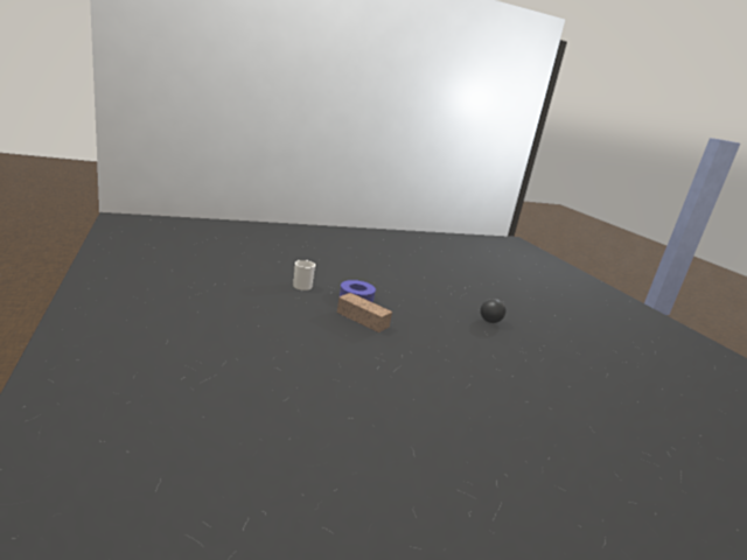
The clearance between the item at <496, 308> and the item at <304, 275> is 0.29 m.
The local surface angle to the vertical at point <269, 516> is 90 deg.
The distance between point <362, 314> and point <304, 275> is 0.14 m.
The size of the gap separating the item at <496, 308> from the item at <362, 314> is 0.17 m.
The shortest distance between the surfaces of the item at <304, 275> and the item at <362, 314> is 0.09 m.
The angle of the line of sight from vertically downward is 69 deg.
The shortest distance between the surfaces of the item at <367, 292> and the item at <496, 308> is 0.18 m.
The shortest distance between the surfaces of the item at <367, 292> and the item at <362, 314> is 0.02 m.
